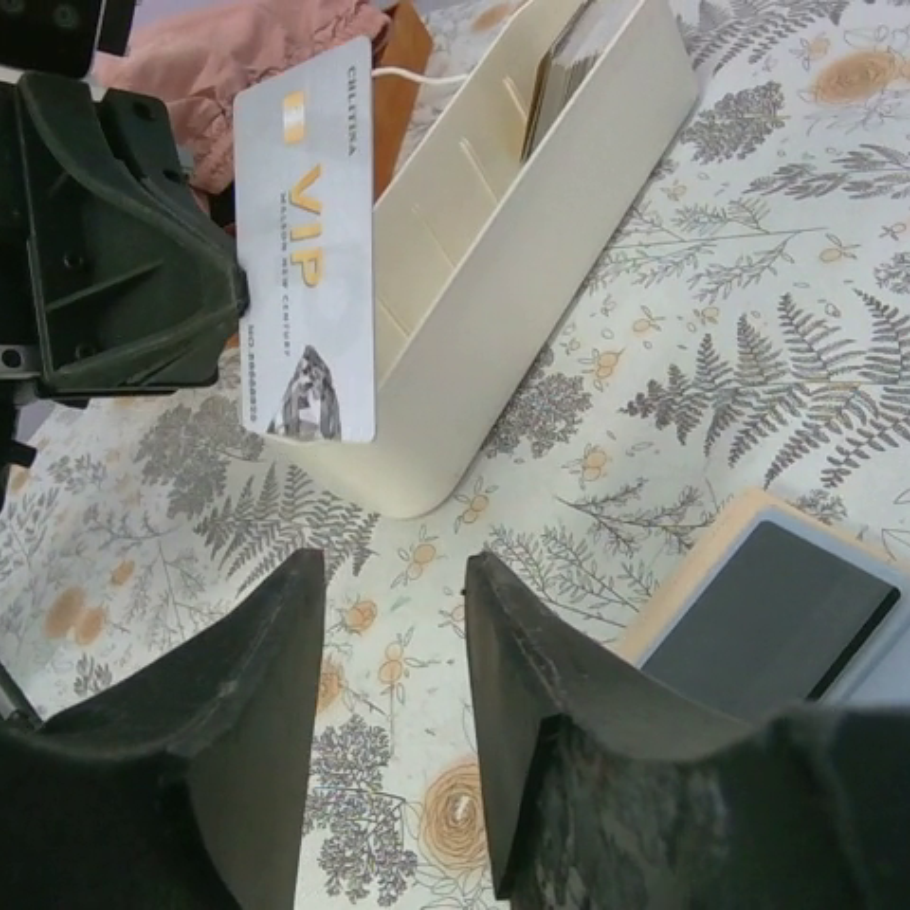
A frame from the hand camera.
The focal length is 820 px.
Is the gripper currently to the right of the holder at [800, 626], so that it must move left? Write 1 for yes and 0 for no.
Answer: 0
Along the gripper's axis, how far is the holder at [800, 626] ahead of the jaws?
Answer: It's 5.4 cm.
